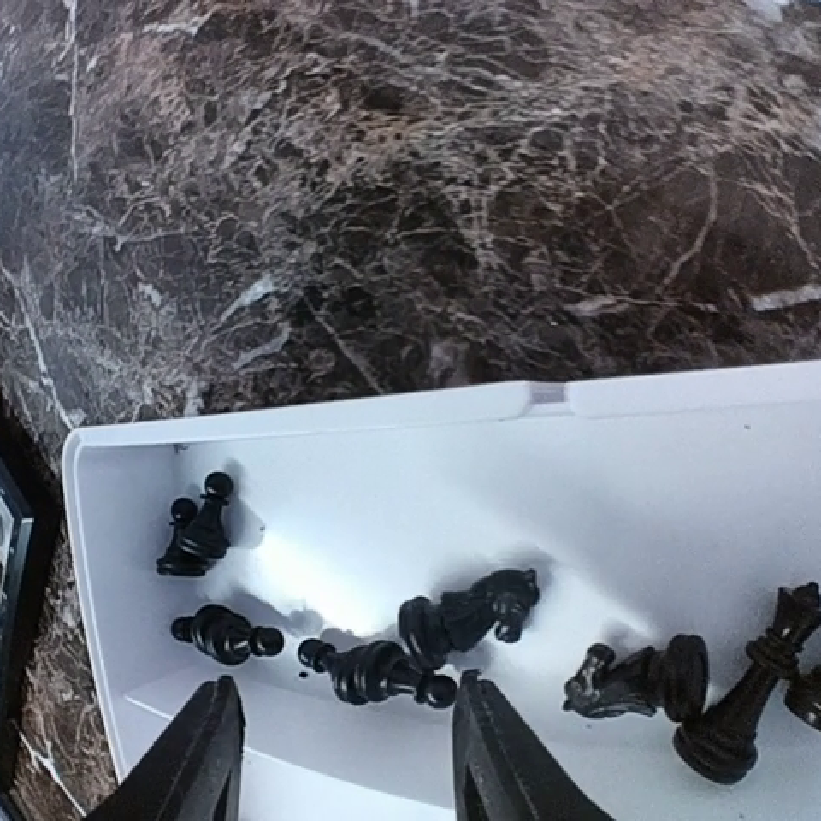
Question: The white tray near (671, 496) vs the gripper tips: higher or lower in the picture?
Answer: higher

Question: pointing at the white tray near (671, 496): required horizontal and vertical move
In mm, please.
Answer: 64 millimeters to the right; 27 millimeters up

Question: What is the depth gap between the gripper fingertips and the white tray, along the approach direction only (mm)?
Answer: 24 millimeters

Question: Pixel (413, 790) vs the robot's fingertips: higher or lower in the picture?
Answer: lower

